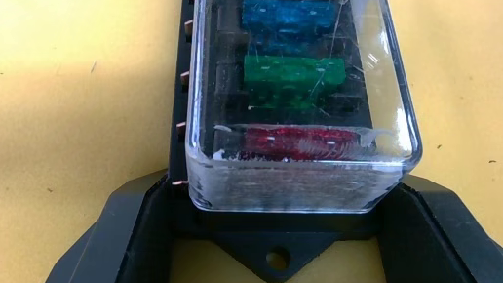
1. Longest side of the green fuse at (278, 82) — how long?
It's 0.019 m long.
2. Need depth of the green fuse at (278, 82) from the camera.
0.078 m.
